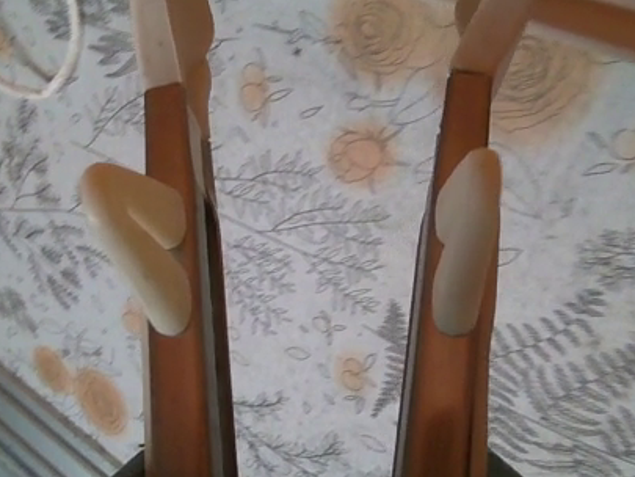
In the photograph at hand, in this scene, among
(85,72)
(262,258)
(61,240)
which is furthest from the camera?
(61,240)

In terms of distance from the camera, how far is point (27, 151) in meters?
0.289

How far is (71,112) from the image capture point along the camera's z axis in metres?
0.265

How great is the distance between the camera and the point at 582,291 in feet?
0.572

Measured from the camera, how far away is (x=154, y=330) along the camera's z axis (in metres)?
0.079

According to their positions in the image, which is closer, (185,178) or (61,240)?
(185,178)

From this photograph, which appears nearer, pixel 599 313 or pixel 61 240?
pixel 599 313

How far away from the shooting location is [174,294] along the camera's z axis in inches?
3.02

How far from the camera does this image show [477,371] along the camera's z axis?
77mm

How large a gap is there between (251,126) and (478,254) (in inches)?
6.04

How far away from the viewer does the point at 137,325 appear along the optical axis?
28.3cm

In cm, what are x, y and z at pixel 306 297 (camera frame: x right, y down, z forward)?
(-0.4, 2.2, 22.6)

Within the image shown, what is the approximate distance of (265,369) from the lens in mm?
248

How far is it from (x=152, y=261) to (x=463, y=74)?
0.050 meters

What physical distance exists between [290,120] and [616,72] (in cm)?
9.9

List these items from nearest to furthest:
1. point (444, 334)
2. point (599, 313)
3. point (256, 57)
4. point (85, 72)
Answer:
1. point (444, 334)
2. point (599, 313)
3. point (256, 57)
4. point (85, 72)

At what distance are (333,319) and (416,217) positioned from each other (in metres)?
0.053

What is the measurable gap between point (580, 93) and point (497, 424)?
10.6 cm

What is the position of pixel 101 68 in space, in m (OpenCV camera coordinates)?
(-0.088, -0.069, 0.248)

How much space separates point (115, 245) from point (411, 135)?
13.1 centimetres

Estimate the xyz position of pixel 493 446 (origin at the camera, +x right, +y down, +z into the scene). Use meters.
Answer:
(0.059, 0.070, 0.203)

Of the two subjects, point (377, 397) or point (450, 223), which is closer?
point (450, 223)

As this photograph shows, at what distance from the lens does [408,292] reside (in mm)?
204
